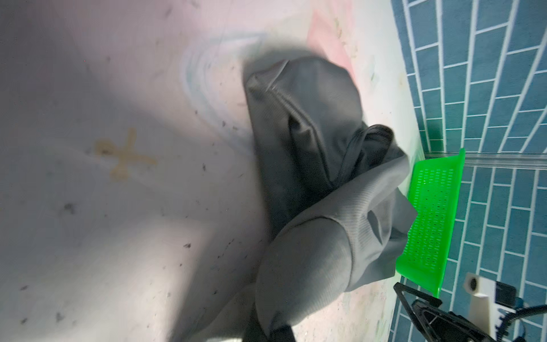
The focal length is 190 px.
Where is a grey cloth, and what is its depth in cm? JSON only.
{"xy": [335, 164], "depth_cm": 16.5}
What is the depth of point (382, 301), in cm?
52.3
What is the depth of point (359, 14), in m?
0.223
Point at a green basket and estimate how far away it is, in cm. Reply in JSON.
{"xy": [434, 191], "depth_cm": 50.9}
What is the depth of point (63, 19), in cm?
7.0
